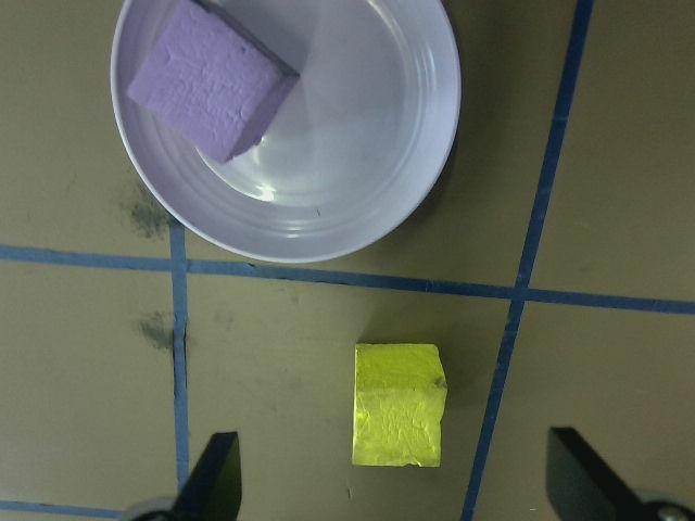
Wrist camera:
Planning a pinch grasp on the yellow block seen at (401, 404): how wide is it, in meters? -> It's about 0.06 m across.
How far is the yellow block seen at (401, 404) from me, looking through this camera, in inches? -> 13 in from the camera.
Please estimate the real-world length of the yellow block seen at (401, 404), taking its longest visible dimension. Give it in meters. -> Looks like 0.08 m.
